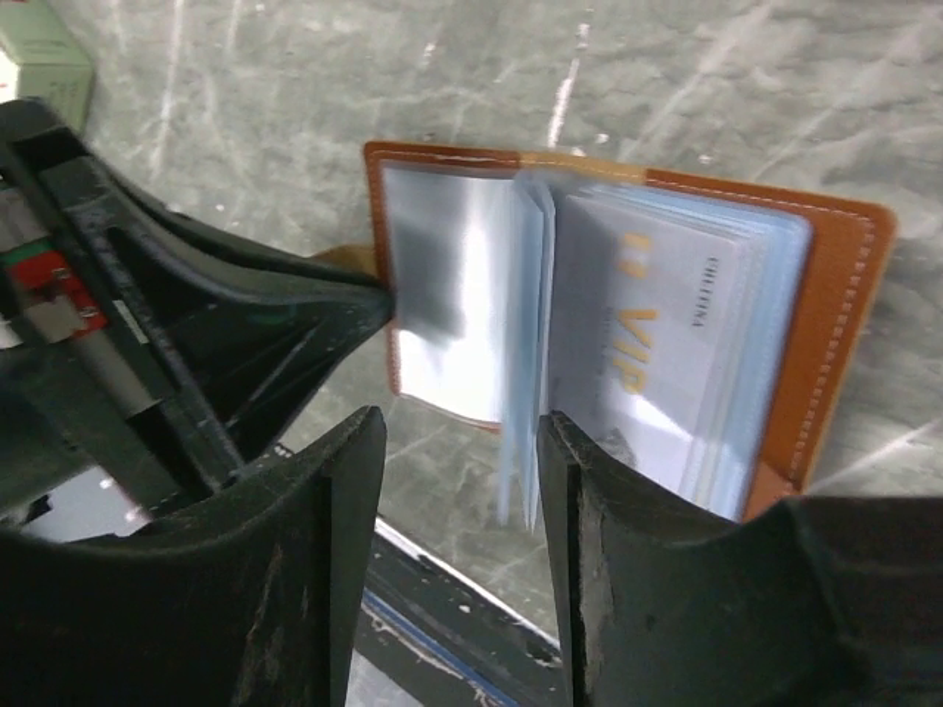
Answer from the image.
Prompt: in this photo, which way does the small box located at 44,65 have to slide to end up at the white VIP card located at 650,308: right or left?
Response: right

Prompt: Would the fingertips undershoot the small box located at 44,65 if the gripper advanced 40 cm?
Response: no

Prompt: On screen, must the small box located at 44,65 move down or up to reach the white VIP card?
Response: down

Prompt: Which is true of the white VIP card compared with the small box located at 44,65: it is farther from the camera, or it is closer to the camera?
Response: closer

